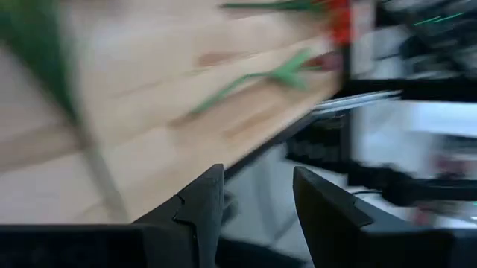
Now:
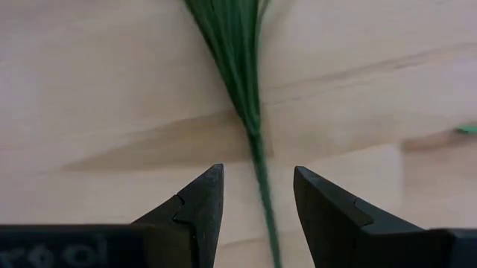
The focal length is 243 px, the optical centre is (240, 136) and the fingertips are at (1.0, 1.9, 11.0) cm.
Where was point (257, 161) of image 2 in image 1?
[88, 150]
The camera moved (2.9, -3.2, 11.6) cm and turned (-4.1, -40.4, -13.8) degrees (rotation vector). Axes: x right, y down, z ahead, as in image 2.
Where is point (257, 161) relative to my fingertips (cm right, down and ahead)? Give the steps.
In image 1: (88, 150)
Lens distortion: small
Corrected for the turn = (88, 150) rotated by (4.1, 40.4, 13.8) degrees = (277, 119)
Disparity in y = 119 - 161 = -42 px
Pixels from centre = 119 - 136 = -17 px
Depth = (focal length · move down - pixels from centre · move ahead) / disparity = (243 · (-3.2) - (-17) · 11.6) / (-42) = (-777.6 - (-197.2)) / (-42) = -580.4 / (-42) = 13.8 cm
Right of the camera = (x - centre x) · depth / focal length = (257 - 240) · 13.8 / 243 = 1.0 cm
Down from the camera = (y - centre y) · depth / focal length = (161 - 136) · 13.8 / 243 = 1.4 cm
Offset = (right, down, depth) - fingertips = (1.0, 1.4, 13.8) - (1.0, 1.9, 11.0) = (0.0, -0.5, 2.8) cm
Between the fingers? no
